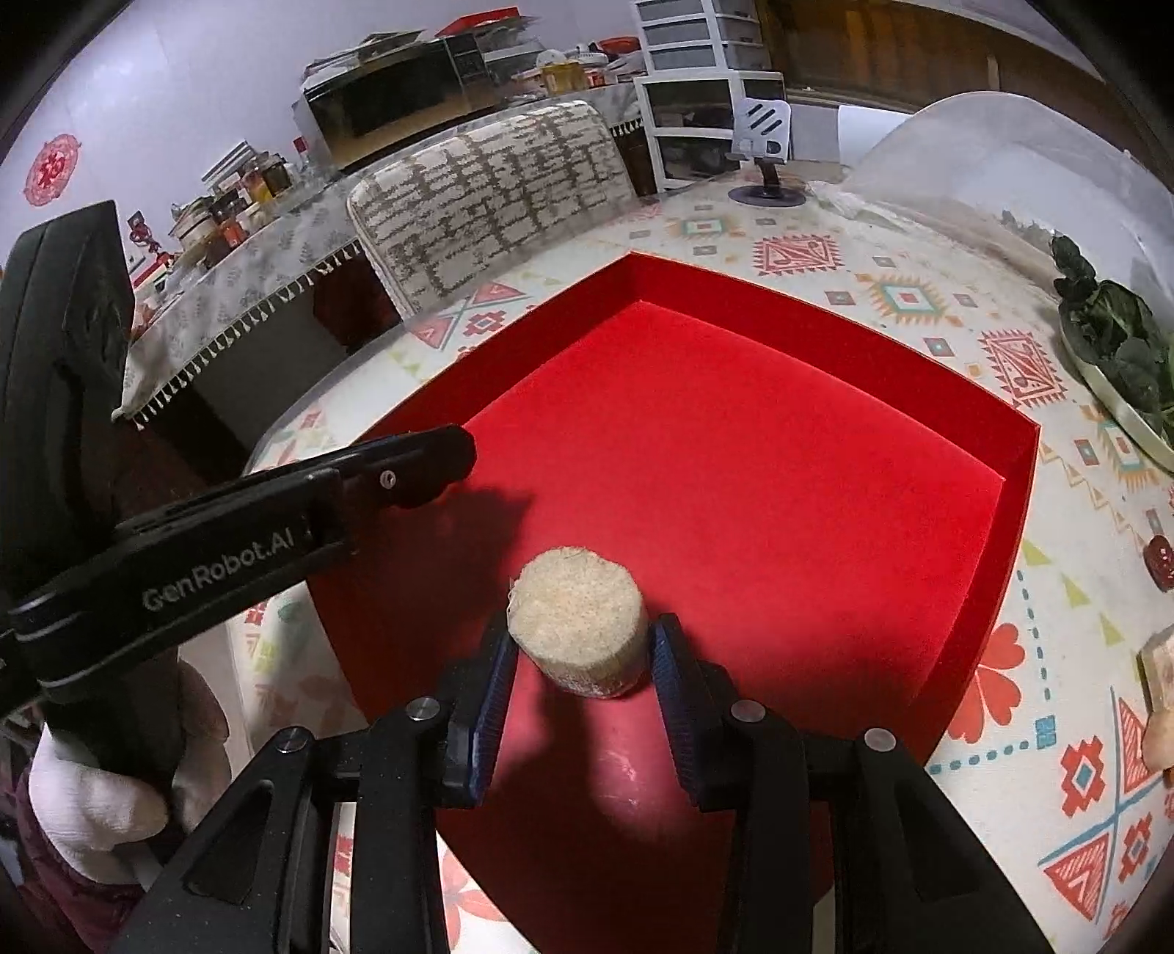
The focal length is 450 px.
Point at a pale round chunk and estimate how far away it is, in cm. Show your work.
Pixel: (577, 614)
Edges: (508, 622), (646, 622)
Apparent span = 646 - 508 = 138 px
Physical span: about 3.4 cm
Distance = focal length * physical span / apparent span = 450 * 3.4 / 138 = 11.1 cm
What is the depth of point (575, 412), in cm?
20.7
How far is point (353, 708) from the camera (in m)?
0.148
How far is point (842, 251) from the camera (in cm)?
26.1
